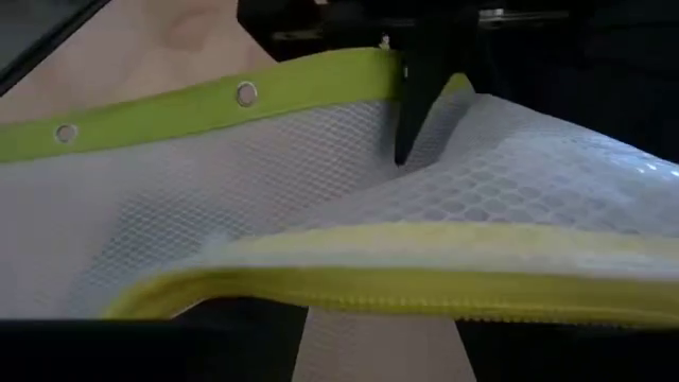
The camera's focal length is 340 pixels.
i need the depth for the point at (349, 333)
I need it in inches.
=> I'd estimate 7 in.
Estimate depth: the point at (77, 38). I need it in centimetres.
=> It's roughly 31 cm from the lens.
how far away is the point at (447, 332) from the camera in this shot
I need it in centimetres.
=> 18 cm from the camera.
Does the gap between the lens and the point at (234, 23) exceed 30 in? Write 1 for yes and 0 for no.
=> 0
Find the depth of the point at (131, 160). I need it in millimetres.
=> Approximately 209 mm.
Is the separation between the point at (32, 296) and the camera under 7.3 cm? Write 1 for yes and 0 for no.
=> 0
